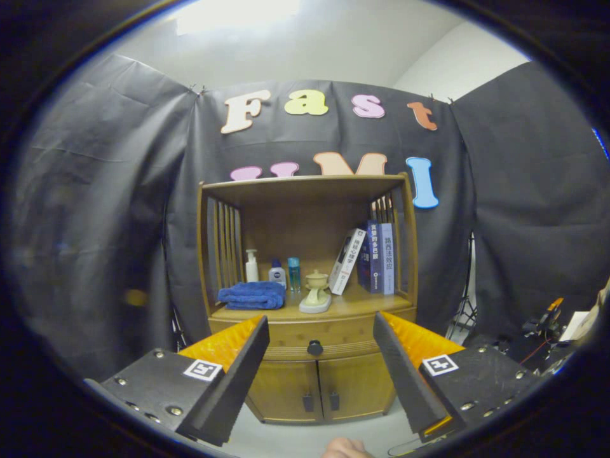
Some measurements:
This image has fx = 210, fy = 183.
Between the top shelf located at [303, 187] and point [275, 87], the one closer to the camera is the top shelf located at [303, 187].
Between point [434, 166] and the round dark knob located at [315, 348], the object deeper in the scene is point [434, 166].
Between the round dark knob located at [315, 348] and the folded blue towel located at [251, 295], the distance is 23.4 cm.
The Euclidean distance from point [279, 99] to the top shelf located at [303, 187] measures 89.4 cm.
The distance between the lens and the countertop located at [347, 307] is 51.6 cm.
